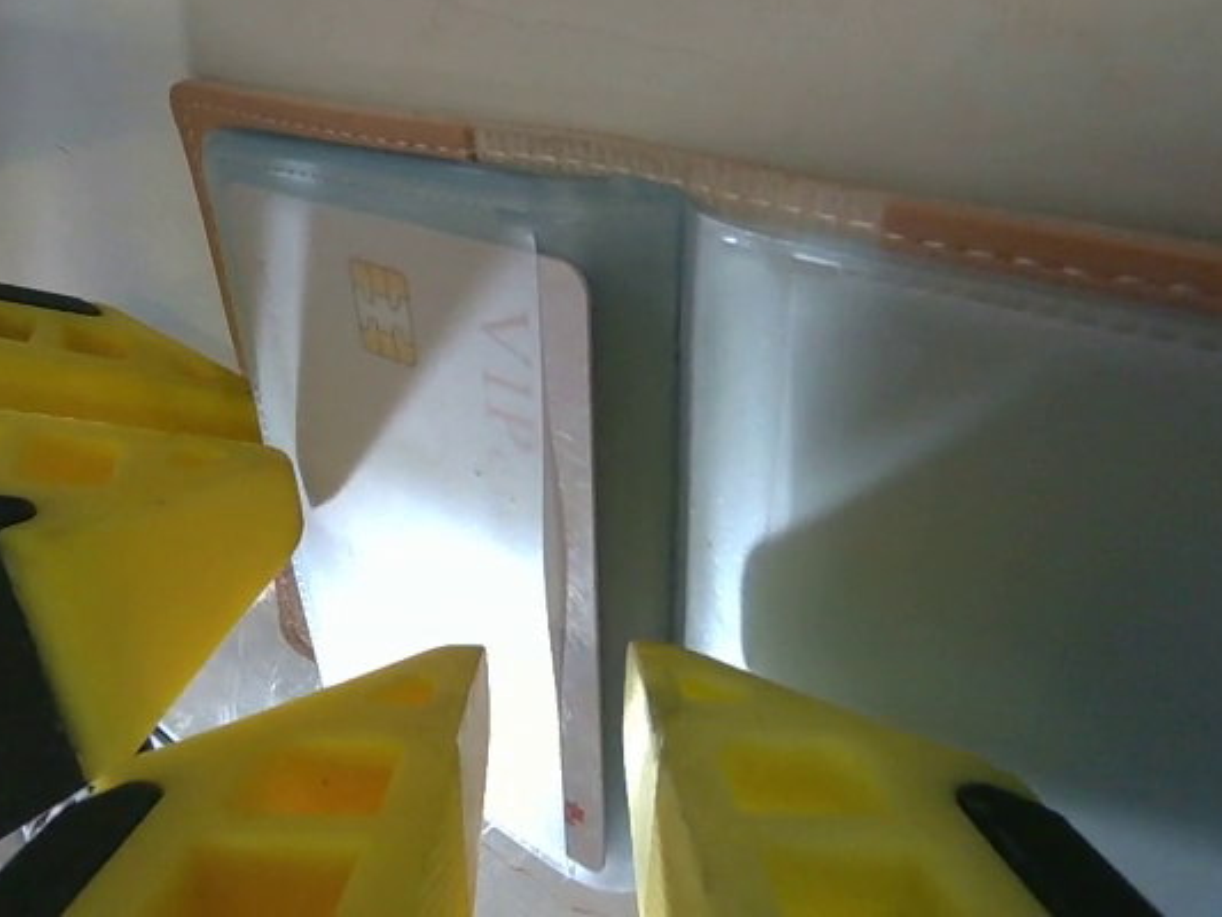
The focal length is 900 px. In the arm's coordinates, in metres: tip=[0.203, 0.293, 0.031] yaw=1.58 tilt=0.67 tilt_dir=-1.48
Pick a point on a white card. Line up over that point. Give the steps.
White card: pixel (436, 439)
Going straight down, the gripper lands at: (594, 652)
Error right in the picture ~ -0.023 m
Error up in the picture ~ 0.018 m
Picture right, in the arm's axes = (cos(yaw), sin(yaw)) = (cos(1.58), sin(1.58)) = (-0.009, 1.000)
Picture up, in the arm's axes = (-sin(yaw), cos(yaw)) = (-1.000, -0.009)
Move = error right * picture right + error up * picture up = -0.023 * (-0.009, 1.000) + 0.018 * (-1.000, -0.009) = (-0.018, -0.023) m
New position = tip + move = (0.203, 0.293) + (-0.018, -0.023) = (0.185, 0.270) m
Distance to move = sqrt((-0.018)**2 + (-0.023)**2) = 0.029 m
Lined up to begin with (within 0.02 m)? 0.029 >= 0.02, so no
